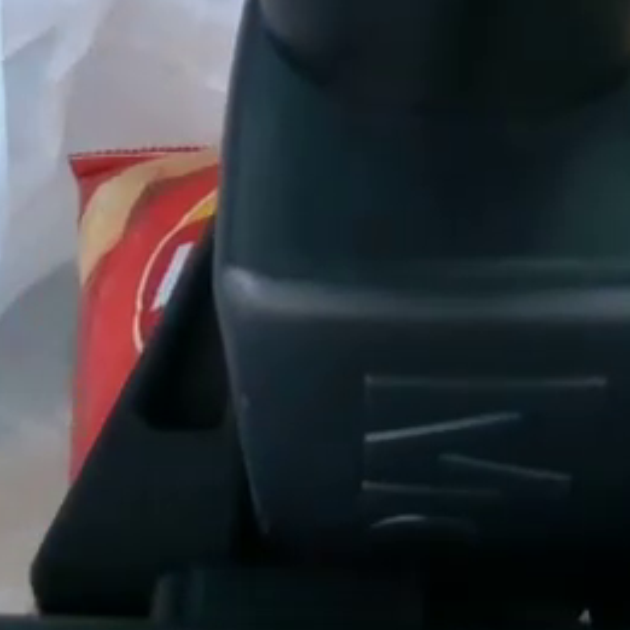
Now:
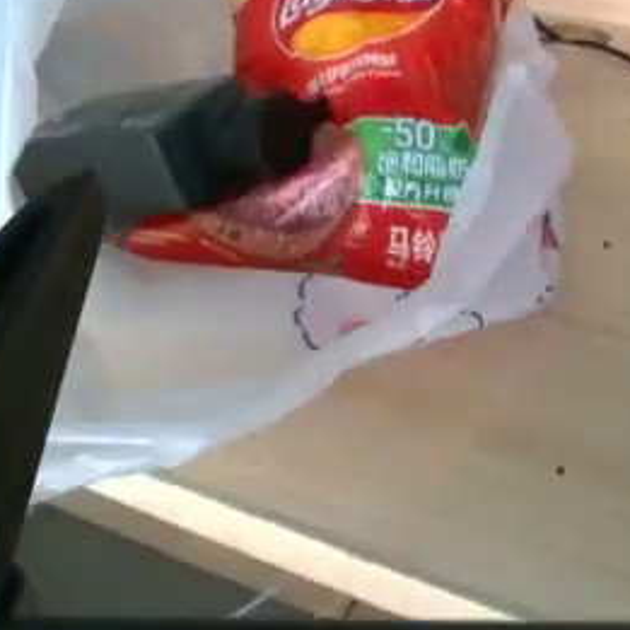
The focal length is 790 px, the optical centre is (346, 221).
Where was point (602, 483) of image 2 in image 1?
out of view
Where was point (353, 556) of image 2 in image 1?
out of view
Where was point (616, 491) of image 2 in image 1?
out of view
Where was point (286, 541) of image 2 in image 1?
out of view
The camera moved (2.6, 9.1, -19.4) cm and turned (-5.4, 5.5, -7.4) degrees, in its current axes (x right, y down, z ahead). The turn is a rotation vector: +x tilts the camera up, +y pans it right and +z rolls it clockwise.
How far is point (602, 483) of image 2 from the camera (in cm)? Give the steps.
Same point in image 1: out of view, so can't triangulate
Depth: about 25.0 cm
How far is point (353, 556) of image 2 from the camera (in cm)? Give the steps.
Same point in image 1: out of view, so can't triangulate
Depth: about 22.8 cm
